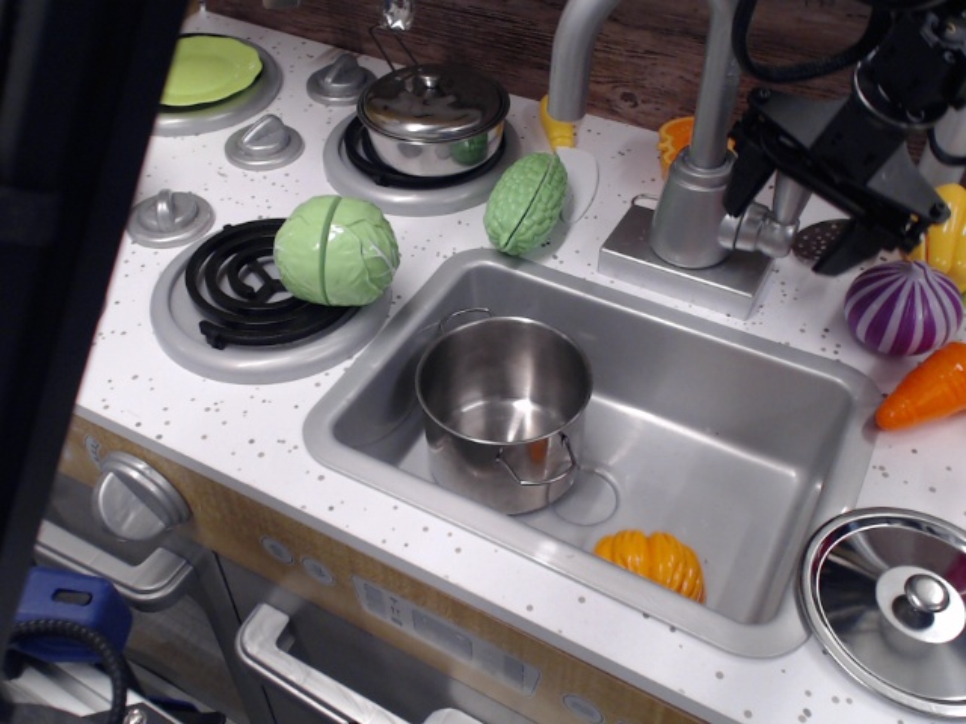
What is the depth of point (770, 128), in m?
0.423
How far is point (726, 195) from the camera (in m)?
0.458
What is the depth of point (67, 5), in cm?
11.6
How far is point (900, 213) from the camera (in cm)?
41.5
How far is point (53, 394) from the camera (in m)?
0.149
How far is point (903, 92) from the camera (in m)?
0.358
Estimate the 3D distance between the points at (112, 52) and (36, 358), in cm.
5.0
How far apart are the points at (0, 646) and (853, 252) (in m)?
0.388
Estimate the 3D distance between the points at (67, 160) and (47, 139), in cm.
0.4
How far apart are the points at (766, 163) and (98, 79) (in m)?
0.361
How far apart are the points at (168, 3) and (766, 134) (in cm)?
35.1
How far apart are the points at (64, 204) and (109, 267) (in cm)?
1.4
